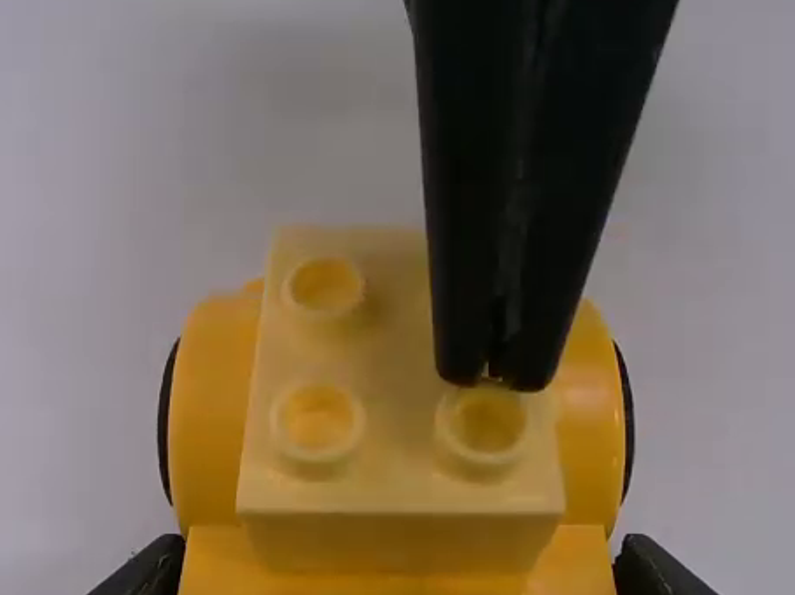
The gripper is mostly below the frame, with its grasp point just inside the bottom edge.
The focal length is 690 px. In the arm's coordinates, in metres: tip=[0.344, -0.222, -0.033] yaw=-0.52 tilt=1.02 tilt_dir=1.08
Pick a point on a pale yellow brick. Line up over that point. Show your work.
Pale yellow brick: pixel (386, 350)
Spot straight below the gripper: (394, 578)
Error right in the image ≈ 0.000 m
Error up in the image ≈ 0.015 m
Image right, in the arm's axes = (cos(yaw), sin(yaw)) = (cos(-0.52), sin(-0.52)) = (0.868, -0.497)
Image up, in the arm's axes = (-sin(yaw), cos(yaw)) = (0.497, 0.868)
Move = error right * image right + error up * image up = 0.000 * (0.868, -0.497) + 0.015 * (0.497, 0.868) = (0.007, 0.013) m
New position = tip + move = (0.344, -0.222) + (0.007, 0.013) = (0.351, -0.209) m
Distance to move = sqrt(0.007^2 + 0.013^2) = 0.015 m
Lined up before moving (within 0.02 m)? 0.015 < 0.02, so yes
